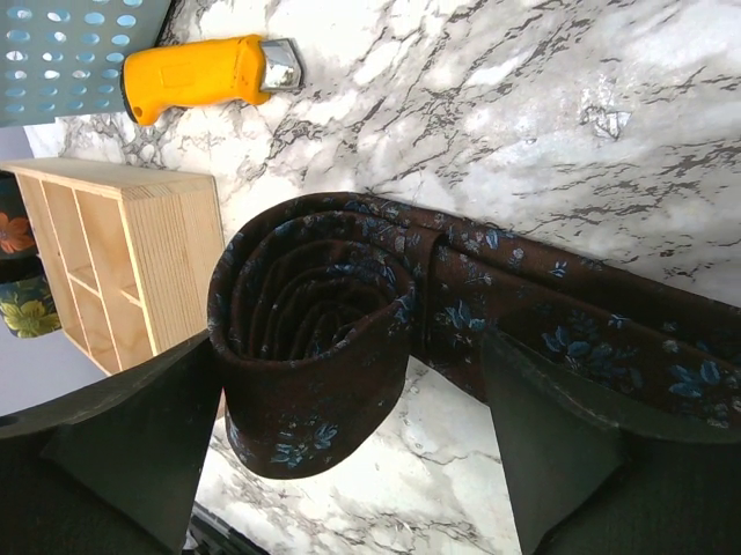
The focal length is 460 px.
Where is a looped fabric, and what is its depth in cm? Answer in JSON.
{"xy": [336, 286], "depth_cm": 18.3}
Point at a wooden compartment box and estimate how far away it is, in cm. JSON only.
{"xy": [130, 237], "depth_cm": 23.8}
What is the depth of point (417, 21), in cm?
15.1
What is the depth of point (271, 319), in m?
0.167
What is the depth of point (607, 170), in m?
0.125
